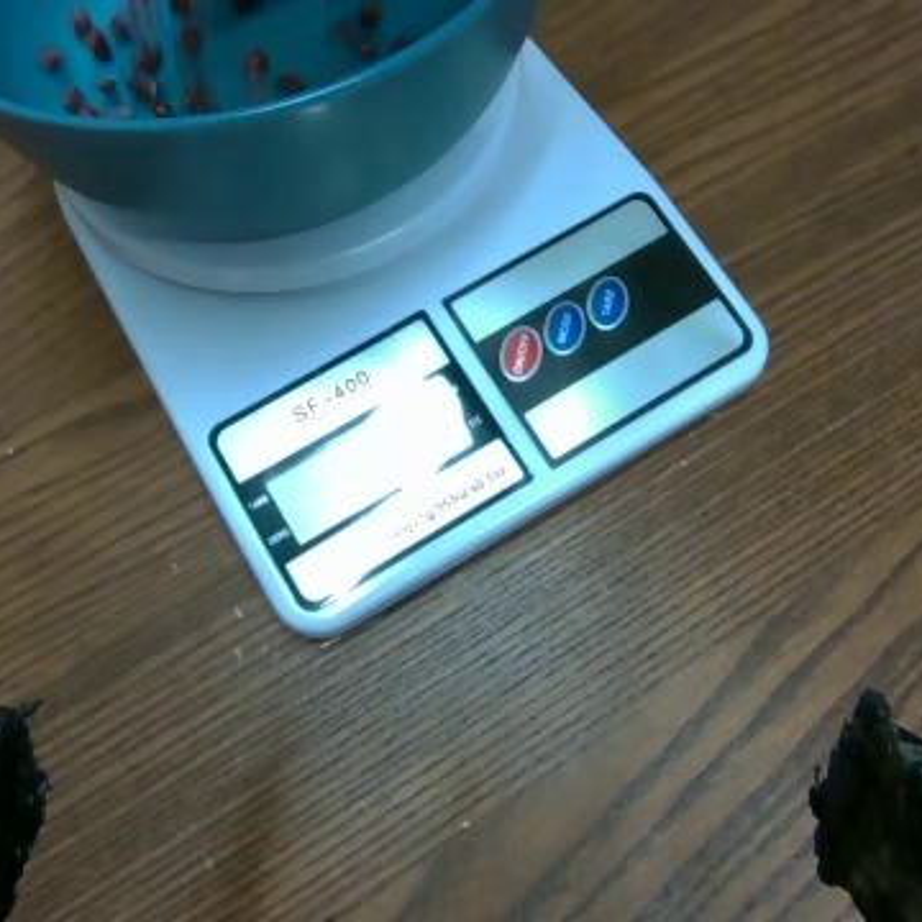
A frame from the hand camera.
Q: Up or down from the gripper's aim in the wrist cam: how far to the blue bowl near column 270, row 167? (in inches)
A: up by 2.0
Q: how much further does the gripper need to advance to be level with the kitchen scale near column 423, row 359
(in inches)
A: 5.6
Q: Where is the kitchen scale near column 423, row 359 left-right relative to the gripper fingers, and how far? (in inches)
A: left by 0.2
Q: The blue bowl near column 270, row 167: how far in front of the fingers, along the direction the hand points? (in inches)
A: 4.3
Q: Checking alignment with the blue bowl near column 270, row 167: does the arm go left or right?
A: left
